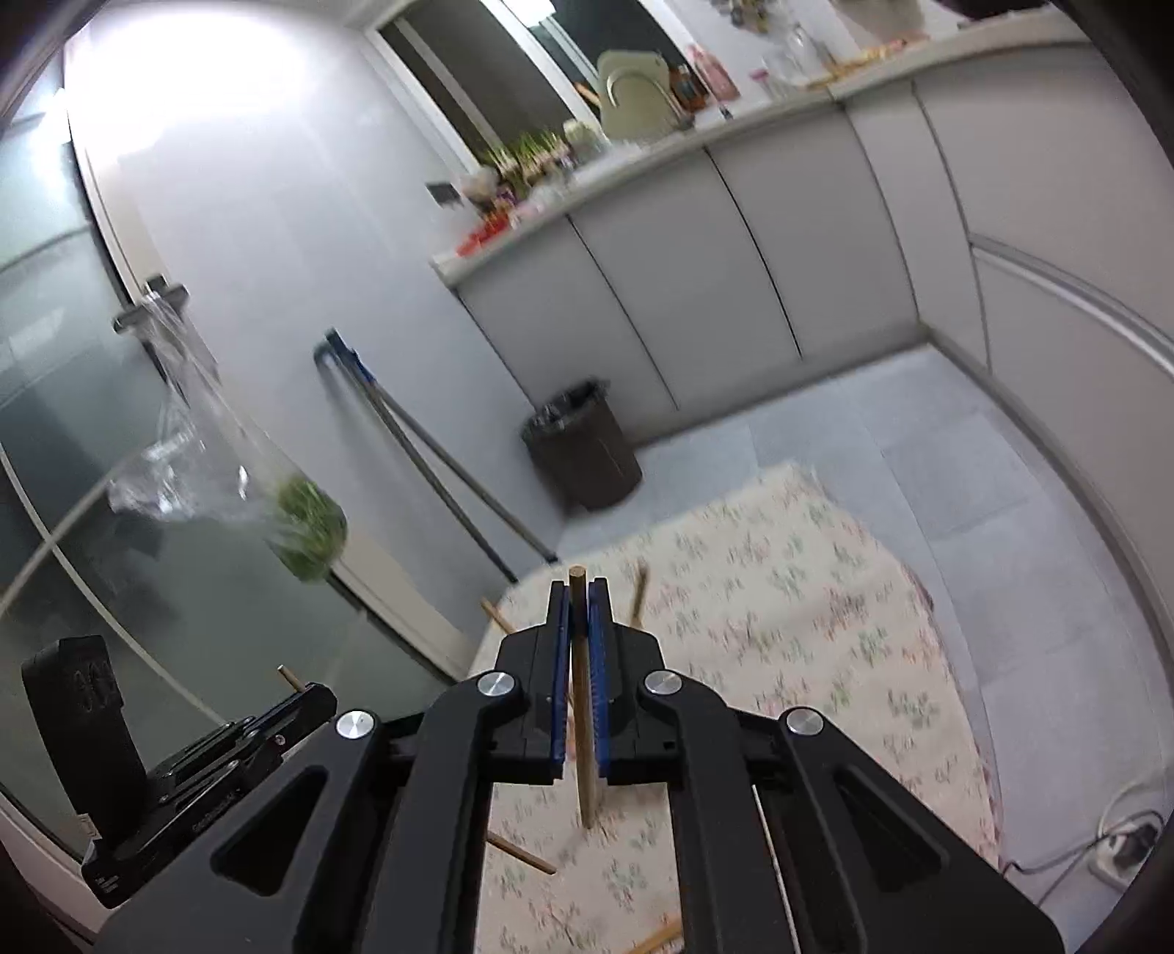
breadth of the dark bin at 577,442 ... 25 cm
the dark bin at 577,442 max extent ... 35 cm
